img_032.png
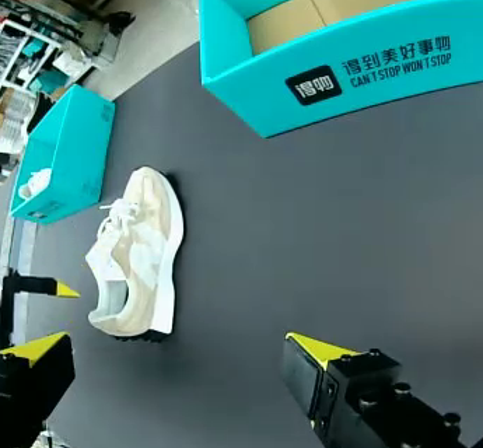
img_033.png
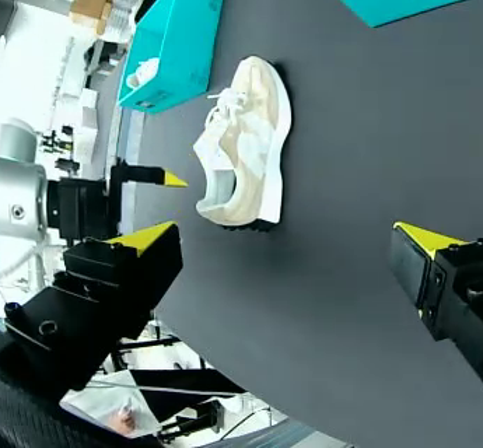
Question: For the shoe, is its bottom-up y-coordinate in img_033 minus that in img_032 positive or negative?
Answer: positive

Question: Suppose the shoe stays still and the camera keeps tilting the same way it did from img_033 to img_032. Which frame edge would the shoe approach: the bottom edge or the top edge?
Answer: the bottom edge

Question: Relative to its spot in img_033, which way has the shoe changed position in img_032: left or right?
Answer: left

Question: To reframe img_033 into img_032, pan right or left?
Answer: right

